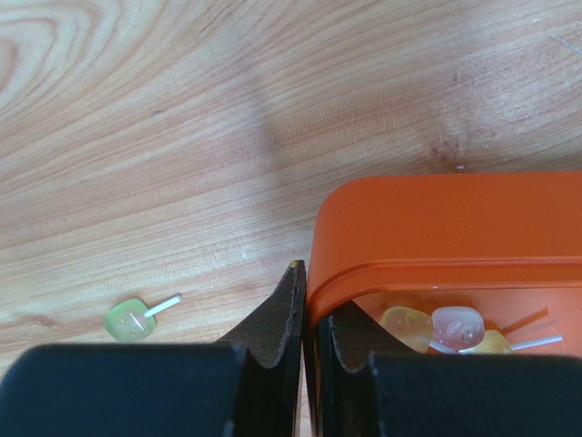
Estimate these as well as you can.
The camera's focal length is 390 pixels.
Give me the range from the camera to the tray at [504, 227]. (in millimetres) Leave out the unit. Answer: 95
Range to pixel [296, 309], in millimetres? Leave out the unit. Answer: 95
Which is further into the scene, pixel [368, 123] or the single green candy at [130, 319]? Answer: single green candy at [130, 319]
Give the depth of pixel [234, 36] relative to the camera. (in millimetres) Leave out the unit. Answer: 142
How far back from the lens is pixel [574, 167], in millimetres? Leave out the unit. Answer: 144
